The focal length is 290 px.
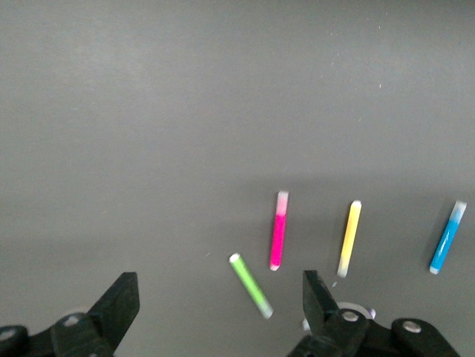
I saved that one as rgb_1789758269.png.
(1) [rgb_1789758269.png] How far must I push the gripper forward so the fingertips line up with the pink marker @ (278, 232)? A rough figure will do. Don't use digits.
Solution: Twelve inches
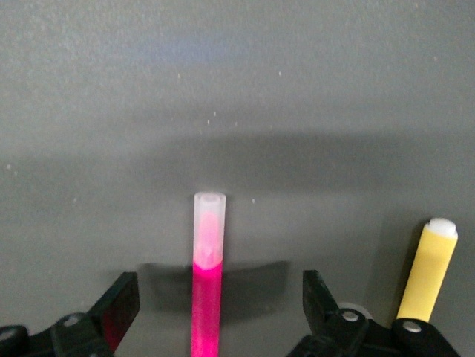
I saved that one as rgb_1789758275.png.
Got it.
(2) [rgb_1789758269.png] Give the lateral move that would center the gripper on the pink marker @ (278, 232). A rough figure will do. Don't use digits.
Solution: Right three inches
